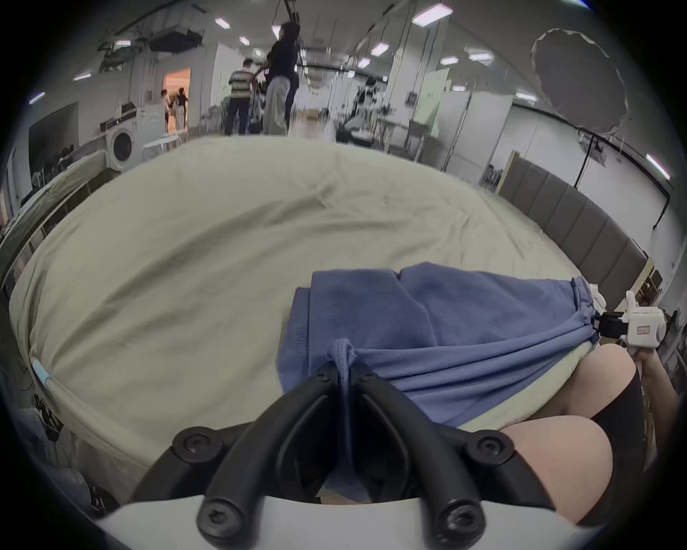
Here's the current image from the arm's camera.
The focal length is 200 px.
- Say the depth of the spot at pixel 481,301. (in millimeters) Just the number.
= 179
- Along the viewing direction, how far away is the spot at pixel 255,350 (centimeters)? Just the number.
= 11.3
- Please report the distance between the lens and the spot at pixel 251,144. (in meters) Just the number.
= 0.601
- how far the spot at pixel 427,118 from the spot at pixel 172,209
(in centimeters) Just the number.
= 434.3
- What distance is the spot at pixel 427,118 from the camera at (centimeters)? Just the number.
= 288.1
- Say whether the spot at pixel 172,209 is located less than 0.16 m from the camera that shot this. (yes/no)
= no
